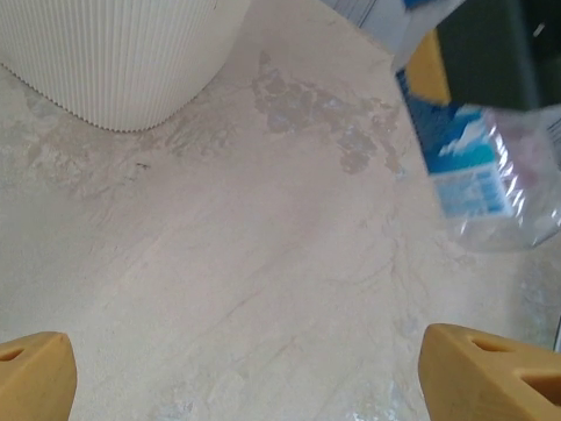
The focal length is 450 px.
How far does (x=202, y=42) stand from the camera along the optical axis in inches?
13.91

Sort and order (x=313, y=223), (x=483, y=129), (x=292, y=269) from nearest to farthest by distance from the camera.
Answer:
(x=483, y=129) → (x=292, y=269) → (x=313, y=223)

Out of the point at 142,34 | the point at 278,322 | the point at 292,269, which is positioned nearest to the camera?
the point at 142,34

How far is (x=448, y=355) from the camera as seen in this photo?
8.6cm

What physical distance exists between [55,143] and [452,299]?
36.7 cm

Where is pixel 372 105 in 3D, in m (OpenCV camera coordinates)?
(0.103, -0.119, 0.516)

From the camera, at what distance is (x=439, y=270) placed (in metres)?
0.43

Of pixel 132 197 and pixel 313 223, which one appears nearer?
pixel 132 197

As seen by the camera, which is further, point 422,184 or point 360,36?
point 360,36

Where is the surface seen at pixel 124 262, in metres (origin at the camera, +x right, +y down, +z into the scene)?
(-0.115, 0.038, 0.329)

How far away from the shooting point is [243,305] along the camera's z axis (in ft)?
1.14

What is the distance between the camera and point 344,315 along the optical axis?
0.37 m

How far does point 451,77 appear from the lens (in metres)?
0.21

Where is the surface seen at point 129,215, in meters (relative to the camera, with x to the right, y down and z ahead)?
(-0.119, 0.004, 0.348)

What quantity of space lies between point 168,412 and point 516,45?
278 millimetres

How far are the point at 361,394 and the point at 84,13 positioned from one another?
12.88 inches

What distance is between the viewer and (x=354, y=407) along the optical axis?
0.34 metres

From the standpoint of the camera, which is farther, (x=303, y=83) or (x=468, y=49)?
(x=303, y=83)

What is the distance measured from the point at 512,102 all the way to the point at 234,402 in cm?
24.5

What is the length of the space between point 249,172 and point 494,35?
0.25m

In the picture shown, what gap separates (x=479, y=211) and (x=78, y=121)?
31.5 cm

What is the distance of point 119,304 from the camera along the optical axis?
314 mm

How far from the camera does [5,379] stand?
69mm
